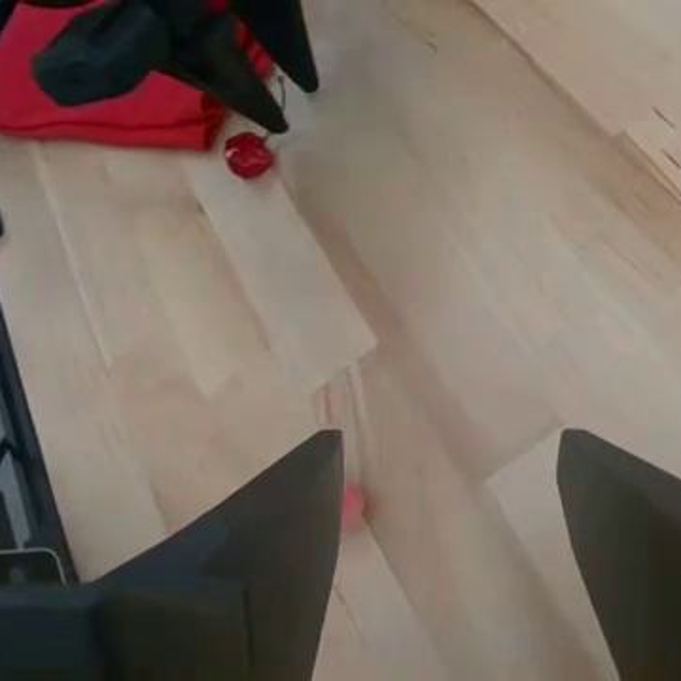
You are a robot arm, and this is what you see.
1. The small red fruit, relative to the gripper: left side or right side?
Looks like left.
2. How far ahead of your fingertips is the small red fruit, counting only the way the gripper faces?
Looks like 25.3 centimetres.
